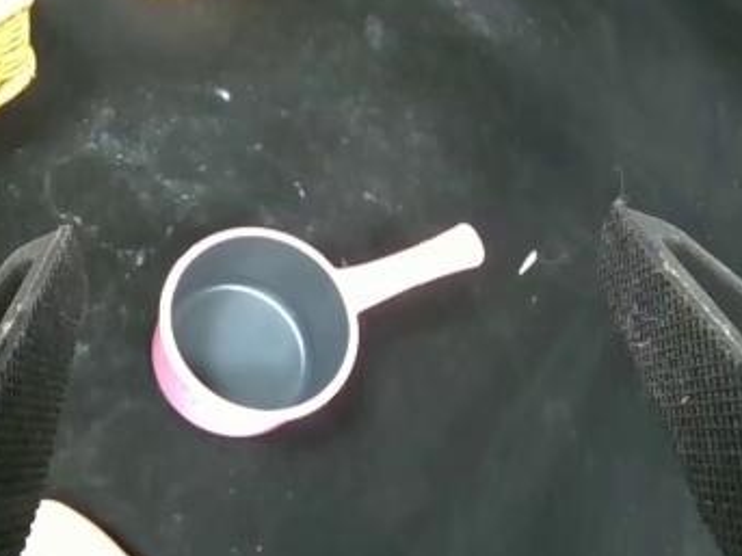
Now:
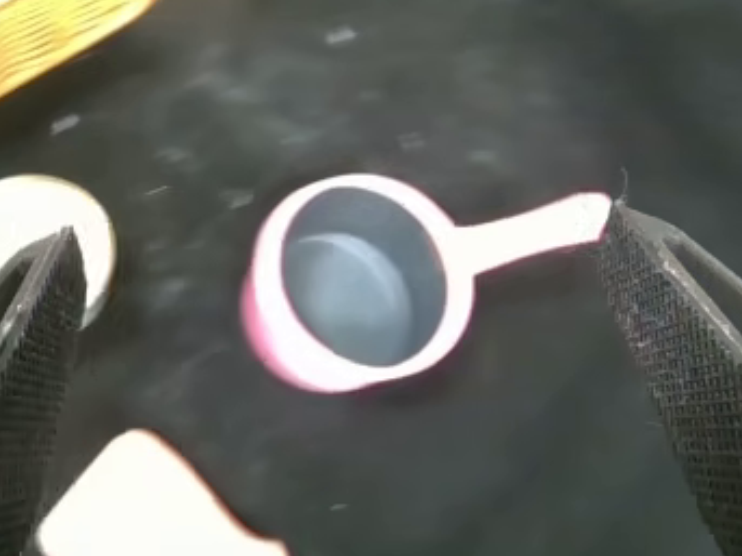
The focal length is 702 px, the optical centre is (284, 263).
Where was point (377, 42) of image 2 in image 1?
[261, 96]
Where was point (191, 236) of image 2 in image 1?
[92, 299]
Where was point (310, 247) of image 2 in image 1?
[211, 298]
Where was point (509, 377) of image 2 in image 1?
[409, 404]
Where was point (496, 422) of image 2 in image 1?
[401, 448]
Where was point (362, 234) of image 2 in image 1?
[259, 281]
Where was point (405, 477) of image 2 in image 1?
[319, 511]
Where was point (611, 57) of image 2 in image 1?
[478, 96]
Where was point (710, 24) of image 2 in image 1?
[564, 60]
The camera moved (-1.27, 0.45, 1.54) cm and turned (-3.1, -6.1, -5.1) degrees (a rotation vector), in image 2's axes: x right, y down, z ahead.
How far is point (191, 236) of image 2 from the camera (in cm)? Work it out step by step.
In image 1: (92, 299)
Lens distortion: small
Corrected for the turn = (92, 299) rotated by (3.1, 6.1, 5.1) degrees = (170, 247)
Shift in x = 170 - 191 = -21 px
Pixels from centre = 170 - 284 = -114 px
Depth = (focal length * move right - pixels from centre * move ahead) / shift = (702 * (-1.27) - (-114) * 1.54) / (-21) = (-891.54 - (-175.56)) / (-21) = -715.98 / (-21) = 34.1 cm
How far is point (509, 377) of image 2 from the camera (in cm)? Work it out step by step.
In image 1: (409, 404)
Lens distortion: small
Corrected for the turn = (409, 404) rotated by (3.1, 6.1, 5.1) degrees = (474, 382)
Shift in x = 474 - 509 = -35 px
Pixels from centre = 474 - 284 = 190 px
Depth = (focal length * move right - pixels from centre * move ahead) / shift = (702 * (-1.27) - 190 * 1.54) / (-35) = (-891.54 - 292.6) / (-35) = -1184.14 / (-35) = 33.8 cm
